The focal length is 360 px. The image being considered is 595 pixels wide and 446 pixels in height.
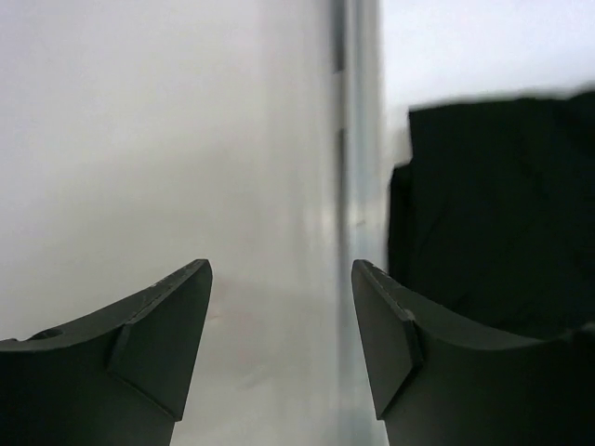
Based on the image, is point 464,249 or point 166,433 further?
point 464,249

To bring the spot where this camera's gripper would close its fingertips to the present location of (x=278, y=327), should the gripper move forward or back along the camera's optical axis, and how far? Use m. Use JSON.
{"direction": "forward", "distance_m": 0.186}

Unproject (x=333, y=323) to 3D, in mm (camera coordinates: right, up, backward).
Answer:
(41, -92, -347)

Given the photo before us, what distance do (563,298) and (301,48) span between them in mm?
320

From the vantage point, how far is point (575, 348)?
38mm

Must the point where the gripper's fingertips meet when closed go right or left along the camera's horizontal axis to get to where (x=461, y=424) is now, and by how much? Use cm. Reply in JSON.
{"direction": "right", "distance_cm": 3.4}

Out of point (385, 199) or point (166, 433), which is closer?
point (166, 433)

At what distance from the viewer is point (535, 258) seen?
271 mm

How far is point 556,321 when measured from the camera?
26.5 cm

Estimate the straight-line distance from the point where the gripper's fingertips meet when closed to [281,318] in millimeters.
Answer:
199

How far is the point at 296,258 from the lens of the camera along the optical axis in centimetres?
34.7

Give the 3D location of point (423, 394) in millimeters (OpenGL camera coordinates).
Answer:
(27, -33, -72)

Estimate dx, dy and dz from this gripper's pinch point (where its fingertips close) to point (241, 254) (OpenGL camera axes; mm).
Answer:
(-40, -7, -179)

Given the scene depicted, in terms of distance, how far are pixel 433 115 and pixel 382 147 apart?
5.1cm

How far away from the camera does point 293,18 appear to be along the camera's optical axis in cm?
36.6

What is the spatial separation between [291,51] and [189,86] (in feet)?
0.37

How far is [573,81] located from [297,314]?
291 mm

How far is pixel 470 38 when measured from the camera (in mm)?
309

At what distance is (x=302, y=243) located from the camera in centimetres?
35.1

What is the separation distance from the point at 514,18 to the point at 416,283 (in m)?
0.23

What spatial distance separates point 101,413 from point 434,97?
33.4cm

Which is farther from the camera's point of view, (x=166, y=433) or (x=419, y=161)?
(x=419, y=161)

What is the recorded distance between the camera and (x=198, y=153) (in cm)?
32.0

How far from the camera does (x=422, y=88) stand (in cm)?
32.4

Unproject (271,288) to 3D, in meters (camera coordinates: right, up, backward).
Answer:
(-0.017, -0.056, -0.337)
